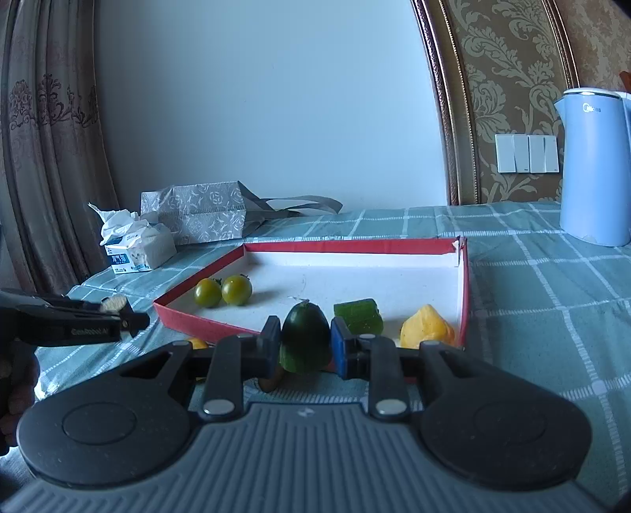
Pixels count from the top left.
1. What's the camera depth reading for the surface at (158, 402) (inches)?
2.1 inches.
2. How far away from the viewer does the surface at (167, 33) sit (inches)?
29.5 inches, roughly.
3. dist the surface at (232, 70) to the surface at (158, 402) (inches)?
Best guess: 36.3 inches.
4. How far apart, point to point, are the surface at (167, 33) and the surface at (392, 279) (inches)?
Close to 43.1 inches.
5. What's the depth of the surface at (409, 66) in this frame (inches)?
The surface at (409, 66) sits about 23.2 inches away.
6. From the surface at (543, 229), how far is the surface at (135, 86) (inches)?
roughly 51.6 inches
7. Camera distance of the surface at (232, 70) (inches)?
Roughly 29.4 inches from the viewpoint.
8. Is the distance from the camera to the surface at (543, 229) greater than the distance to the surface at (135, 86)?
Nope
